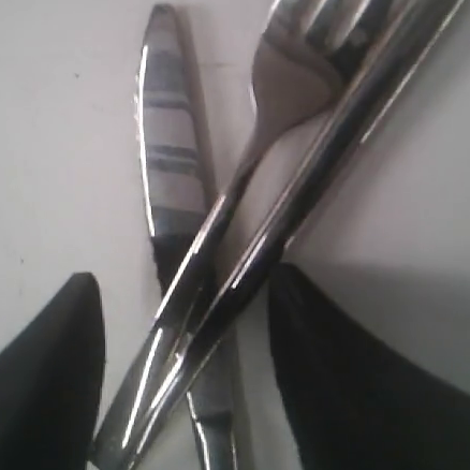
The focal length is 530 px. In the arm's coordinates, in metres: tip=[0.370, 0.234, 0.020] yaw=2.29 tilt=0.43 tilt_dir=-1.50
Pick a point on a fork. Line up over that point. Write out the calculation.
Fork: pixel (312, 47)
Spot straight below the gripper: (182, 329)
Gap right in the picture ≈ 0.025 m
Gap up in the picture ≈ 0.065 m
Picture right, in the arm's axes = (cos(yaw), sin(yaw)) = (cos(2.29), sin(2.29)) = (-0.659, 0.752)
Picture up, in the arm's axes = (-sin(yaw), cos(yaw)) = (-0.752, -0.659)
Move = gap right * picture right + gap up * picture up = 0.025 * (-0.659, 0.752) + 0.065 * (-0.752, -0.659) = (-0.065, -0.024) m
Goal = tip + move = (0.370, 0.234) + (-0.065, -0.024) = (0.305, 0.210) m
Distance to move = sqrt((-0.065)^2 + (-0.024)^2) = 0.069 m
Lined up before moving (within 0.02 m)? 0.069 >= 0.02, so no
